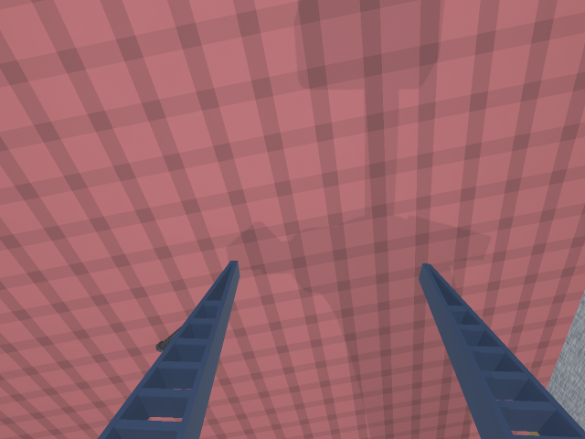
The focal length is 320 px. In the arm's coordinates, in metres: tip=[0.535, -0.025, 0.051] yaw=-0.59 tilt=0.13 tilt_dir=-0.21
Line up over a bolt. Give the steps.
Bolt: pixel (164, 343)
Going straight down, the gripper lands at: (314, 217)
Error right in the picture ≈ -0.106 m
Error up in the picture ≈ -0.094 m
Picture right, in the arm's axes = (cos(yaw), sin(yaw)) = (cos(-0.59), sin(-0.59)) = (0.831, -0.556)
Picture up, in the arm's axes = (-sin(yaw), cos(yaw)) = (0.556, 0.831)
Move = error right · picture right + error up · picture up = -0.106 · (0.831, -0.556) + (-0.094) · (0.556, 0.831) = (-0.140, -0.019) m
New position = tip + move = (0.535, -0.025) + (-0.140, -0.019) = (0.395, -0.044) m
Distance to move = √((-0.140)² + (-0.019)²) = 0.141 m
Lined up already (within 0.02 m)? 0.141 ≥ 0.02, so no
